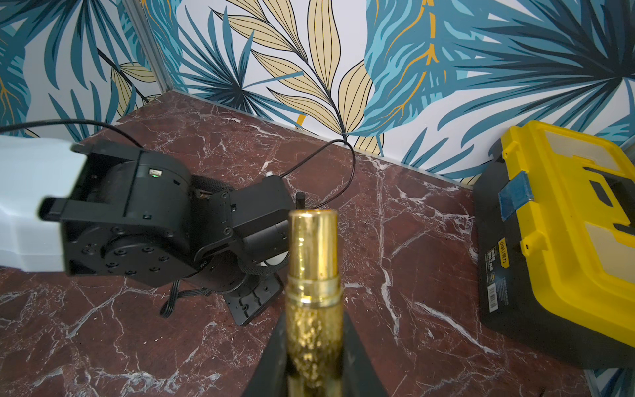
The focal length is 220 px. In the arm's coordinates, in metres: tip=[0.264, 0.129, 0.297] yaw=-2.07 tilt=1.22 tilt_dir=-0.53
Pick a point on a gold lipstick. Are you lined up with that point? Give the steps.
Gold lipstick: pixel (313, 247)
Spot straight below the gripper: (313, 323)
Gap right in the image ≈ -0.003 m
Gap up in the image ≈ 0.010 m
Image right, in the arm's axes = (cos(yaw), sin(yaw)) = (cos(-2.07), sin(-2.07)) = (-0.479, -0.878)
Image up, in the arm's axes = (-sin(yaw), cos(yaw)) = (0.878, -0.479)
Move = gap right × image right + gap up × image up = -0.003 × (-0.479, -0.878) + 0.010 × (0.878, -0.479) = (0.010, -0.002) m
New position = tip + move = (0.264, 0.129) + (0.010, -0.002) = (0.274, 0.127) m
Distance to move = √(0.010² + (-0.002)²) = 0.010 m
Lined up (within 0.02 m)? 0.010 < 0.02, so yes
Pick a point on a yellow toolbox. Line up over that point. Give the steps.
Yellow toolbox: pixel (556, 220)
Spot straight below the gripper: (313, 323)
Gap right in the image ≈ 0.327 m
Gap up in the image ≈ 0.151 m
Image right, in the arm's axes = (cos(yaw), sin(yaw)) = (cos(-2.07), sin(-2.07)) = (-0.479, -0.878)
Image up, in the arm's axes = (-sin(yaw), cos(yaw)) = (0.878, -0.479)
Move = gap right × image right + gap up × image up = 0.327 × (-0.479, -0.878) + 0.151 × (0.878, -0.479) = (-0.024, -0.359) m
New position = tip + move = (0.264, 0.129) + (-0.024, -0.359) = (0.240, -0.230) m
Distance to move = √((-0.024)² + (-0.359)²) = 0.360 m
Already lined up (within 0.02 m)? 0.360 ≥ 0.02, so no
